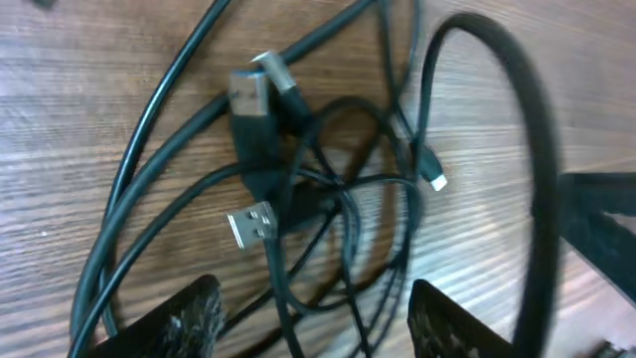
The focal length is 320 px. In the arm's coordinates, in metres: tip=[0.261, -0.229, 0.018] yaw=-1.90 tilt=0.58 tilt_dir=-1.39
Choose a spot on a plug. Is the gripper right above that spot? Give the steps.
Plug: pixel (251, 224)
Spot straight below the gripper: (278, 258)
Offset right in the image ≈ -0.013 m
Offset up in the image ≈ 0.020 m
Image right, in the arm's axes = (cos(yaw), sin(yaw)) = (cos(-1.90), sin(-1.90)) = (-0.323, -0.946)
Image up, in the arm's axes = (-sin(yaw), cos(yaw)) = (0.946, -0.323)
Move = offset right · image right + offset up · image up = -0.013 · (-0.323, -0.946) + 0.020 · (0.946, -0.323) = (0.023, 0.006) m
Goal = tip + move = (0.261, -0.229) + (0.023, 0.006) = (0.284, -0.223) m
Length of the move = √(0.023² + 0.006²) = 0.024 m
Lined up (within 0.02 m)? 0.024 ≥ 0.02, so no
